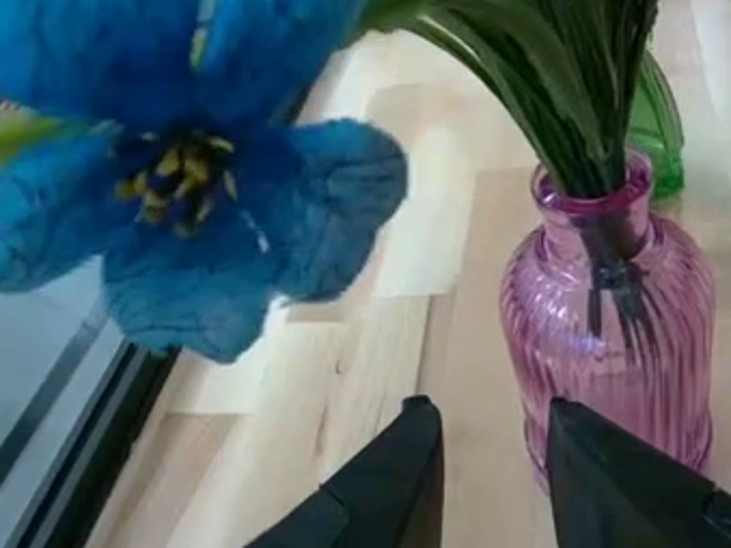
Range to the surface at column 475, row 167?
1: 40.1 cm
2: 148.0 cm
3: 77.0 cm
1
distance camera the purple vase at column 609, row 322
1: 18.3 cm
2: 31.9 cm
1
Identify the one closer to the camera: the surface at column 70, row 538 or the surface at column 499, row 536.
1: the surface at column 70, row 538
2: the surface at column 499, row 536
2
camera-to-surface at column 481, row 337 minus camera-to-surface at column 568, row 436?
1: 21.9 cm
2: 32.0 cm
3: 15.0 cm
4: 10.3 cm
1
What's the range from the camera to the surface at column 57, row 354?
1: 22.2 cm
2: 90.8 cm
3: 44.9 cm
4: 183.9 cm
4
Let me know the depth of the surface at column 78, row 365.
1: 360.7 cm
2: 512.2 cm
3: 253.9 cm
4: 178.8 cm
4
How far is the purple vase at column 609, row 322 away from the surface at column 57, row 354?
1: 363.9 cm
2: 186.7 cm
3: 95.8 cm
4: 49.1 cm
2
